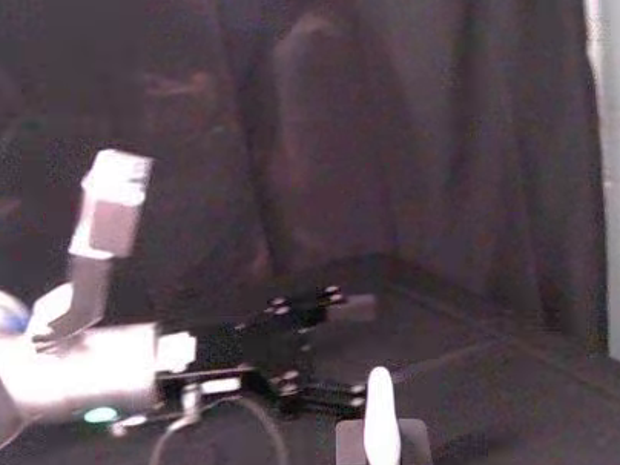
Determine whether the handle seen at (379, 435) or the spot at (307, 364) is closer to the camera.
It's the handle seen at (379, 435).
